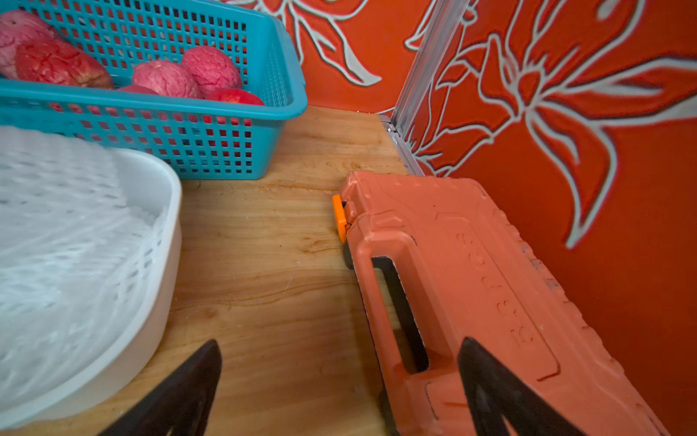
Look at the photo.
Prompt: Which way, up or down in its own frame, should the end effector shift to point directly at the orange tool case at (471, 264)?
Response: Move down.

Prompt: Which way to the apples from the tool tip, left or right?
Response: Hmm, left.

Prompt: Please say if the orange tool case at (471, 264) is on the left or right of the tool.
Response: Right, that's it.

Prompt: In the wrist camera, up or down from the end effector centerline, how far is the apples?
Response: That's 0.092 meters up, gripper frame.

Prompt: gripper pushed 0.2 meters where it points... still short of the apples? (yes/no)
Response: yes

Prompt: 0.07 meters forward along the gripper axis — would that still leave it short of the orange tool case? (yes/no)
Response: yes

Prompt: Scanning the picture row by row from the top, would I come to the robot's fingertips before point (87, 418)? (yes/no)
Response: Yes.

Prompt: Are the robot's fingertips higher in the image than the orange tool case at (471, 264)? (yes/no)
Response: No.

